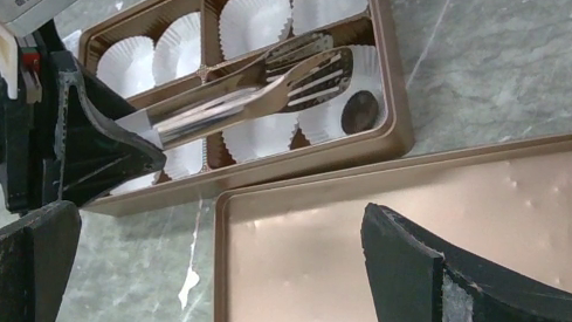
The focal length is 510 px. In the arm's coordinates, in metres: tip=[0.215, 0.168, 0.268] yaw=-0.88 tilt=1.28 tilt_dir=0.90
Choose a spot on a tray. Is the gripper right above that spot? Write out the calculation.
Tray: pixel (565, 205)
Spot straight below the gripper: (439, 282)
Offset right in the picture: about 0.083 m
Offset up in the picture: about 0.043 m
Picture right, in the arm's axes = (cos(yaw), sin(yaw)) = (cos(-0.88), sin(-0.88)) = (0.637, -0.771)
Picture up, in the arm's axes = (-sin(yaw), cos(yaw)) = (0.771, 0.637)
Move = offset right * picture right + offset up * picture up = 0.083 * (0.637, -0.771) + 0.043 * (0.771, 0.637) = (0.086, -0.037) m
Target = tip + move = (0.215, 0.168) + (0.086, -0.037) = (0.301, 0.131) m
Distance to move = sqrt(0.086^2 + (-0.037)^2) = 0.094 m
Lined up (within 0.02 m)? 0.094 >= 0.02, so no
